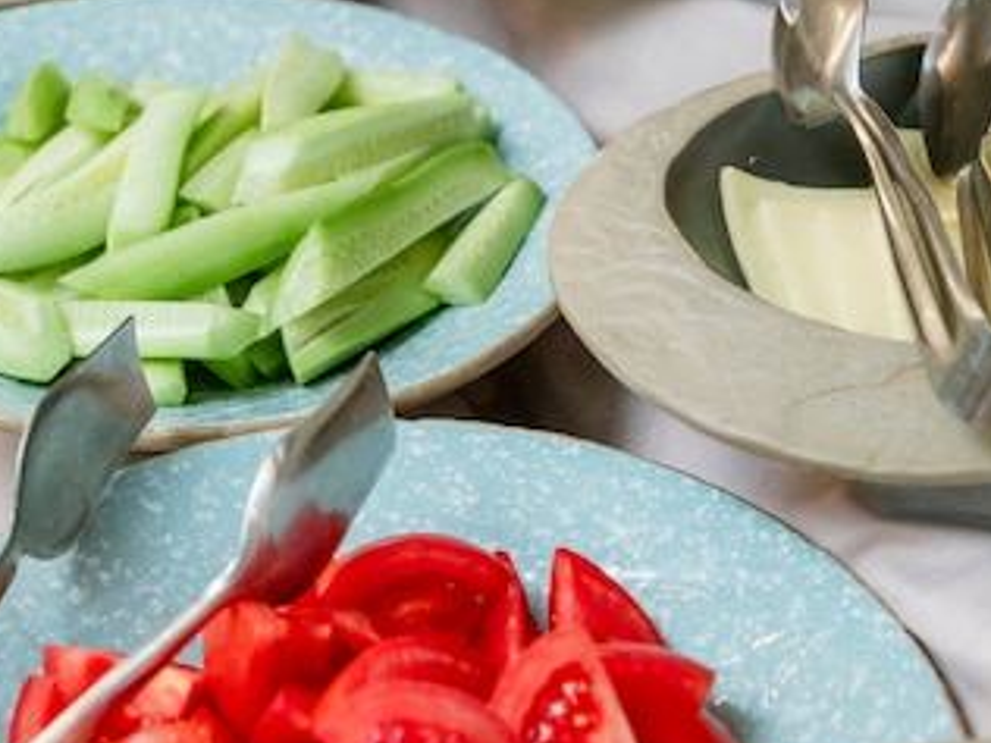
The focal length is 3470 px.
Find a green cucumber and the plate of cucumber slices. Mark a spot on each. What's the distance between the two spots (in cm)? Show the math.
Green cucumber: pixel (217, 246), depth ~ 116.2 cm
Plate of cucumber slices: pixel (236, 202), depth ~ 119.1 cm
Gap across the image ~ 1.5 cm
Depth gap = 119.1 - 116.2 = 2.9 cm
Distance = sqrt(gap across the image**2 + depth gap**2) = sqrt(1.5**2 + 2.9**2) = 3.3 cm
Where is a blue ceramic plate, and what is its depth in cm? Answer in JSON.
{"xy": [123, 45], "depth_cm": 131.8}
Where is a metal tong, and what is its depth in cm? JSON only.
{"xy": [898, 183], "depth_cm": 103.8}
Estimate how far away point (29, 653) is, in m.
1.01
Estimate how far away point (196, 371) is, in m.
1.15
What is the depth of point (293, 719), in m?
0.94
